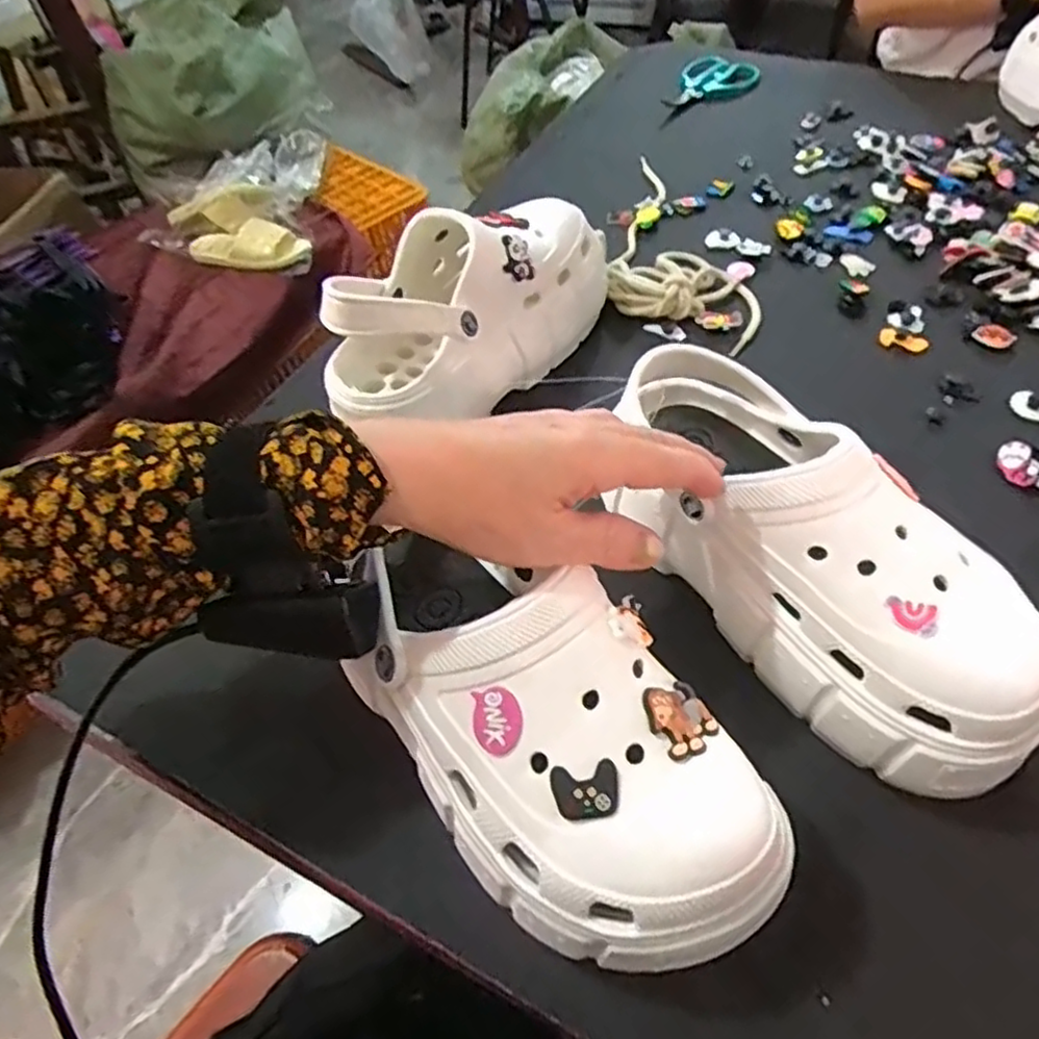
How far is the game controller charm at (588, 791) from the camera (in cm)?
26.7
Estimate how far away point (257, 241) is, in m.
1.316
